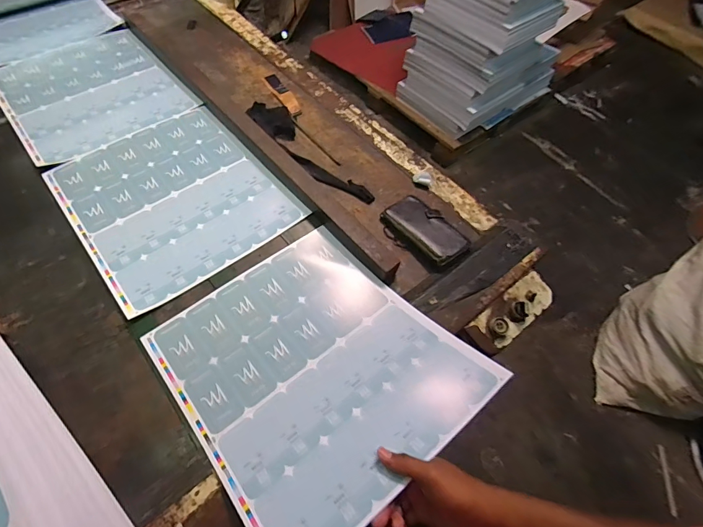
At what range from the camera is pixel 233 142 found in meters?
0.810

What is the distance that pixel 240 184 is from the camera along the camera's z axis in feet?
2.473

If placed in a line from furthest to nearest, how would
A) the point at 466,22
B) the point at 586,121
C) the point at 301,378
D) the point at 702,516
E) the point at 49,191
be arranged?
the point at 586,121 > the point at 466,22 > the point at 702,516 > the point at 49,191 > the point at 301,378

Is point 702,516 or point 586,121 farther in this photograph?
point 586,121

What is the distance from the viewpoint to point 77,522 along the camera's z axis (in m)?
0.281

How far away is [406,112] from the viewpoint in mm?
2060

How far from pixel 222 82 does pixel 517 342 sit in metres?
1.284

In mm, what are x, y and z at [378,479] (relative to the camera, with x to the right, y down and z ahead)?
(28, 247, 462)

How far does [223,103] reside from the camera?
2.699 ft

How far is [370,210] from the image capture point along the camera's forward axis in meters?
0.763

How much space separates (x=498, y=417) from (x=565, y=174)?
3.934 ft

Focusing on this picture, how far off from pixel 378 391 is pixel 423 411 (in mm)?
62

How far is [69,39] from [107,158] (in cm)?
48.5

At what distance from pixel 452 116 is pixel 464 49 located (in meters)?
0.288

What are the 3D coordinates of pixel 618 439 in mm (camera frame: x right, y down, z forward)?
(845, 565, 1378)

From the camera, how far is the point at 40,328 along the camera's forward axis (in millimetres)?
566

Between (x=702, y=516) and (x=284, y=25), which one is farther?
(x=284, y=25)

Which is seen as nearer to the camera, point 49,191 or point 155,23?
point 49,191

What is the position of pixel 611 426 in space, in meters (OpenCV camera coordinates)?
(0.836, 0.532, 1.398)

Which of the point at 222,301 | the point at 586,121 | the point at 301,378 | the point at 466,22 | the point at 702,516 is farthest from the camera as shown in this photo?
the point at 586,121

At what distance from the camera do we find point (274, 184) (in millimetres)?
762

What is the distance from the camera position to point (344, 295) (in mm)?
657

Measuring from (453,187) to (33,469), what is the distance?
76.5cm
